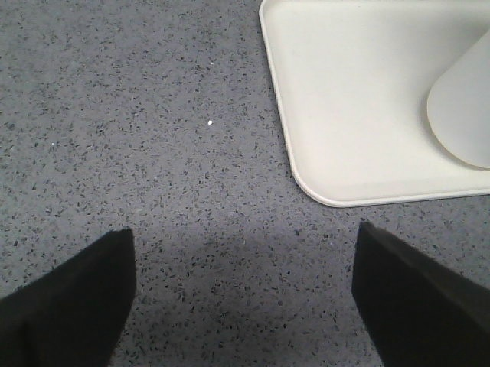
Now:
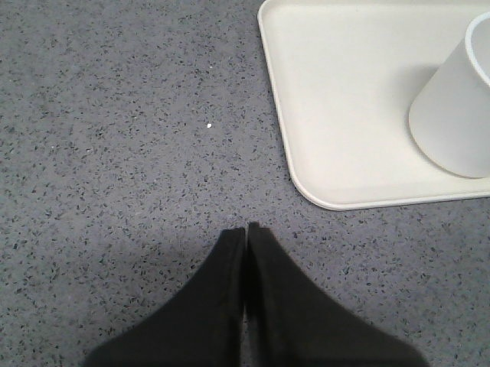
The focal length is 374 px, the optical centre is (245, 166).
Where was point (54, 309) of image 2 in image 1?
hidden
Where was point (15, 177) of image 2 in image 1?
[15, 173]
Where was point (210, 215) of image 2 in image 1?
[212, 213]
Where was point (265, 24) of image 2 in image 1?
[266, 21]
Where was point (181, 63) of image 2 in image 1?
[182, 59]
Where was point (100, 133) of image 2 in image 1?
[101, 130]
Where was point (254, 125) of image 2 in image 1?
[255, 121]
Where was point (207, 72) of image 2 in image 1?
[208, 68]
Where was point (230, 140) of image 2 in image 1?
[231, 137]
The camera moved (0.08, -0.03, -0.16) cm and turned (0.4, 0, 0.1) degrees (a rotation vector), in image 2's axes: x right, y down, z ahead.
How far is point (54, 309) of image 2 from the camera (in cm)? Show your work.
In image 1: hidden, so can't triangulate
Depth by eye ≈ 22.4 cm
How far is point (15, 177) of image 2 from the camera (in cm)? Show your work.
In image 1: (15, 173)
Lens distortion: small
Without the rotation = (15, 173) rotated by (-0.4, 0, -0.1) degrees = (15, 176)
Disparity in y = 176 − 177 = -1 px, too small to triangulate
Depth by eye ≈ 25.8 cm
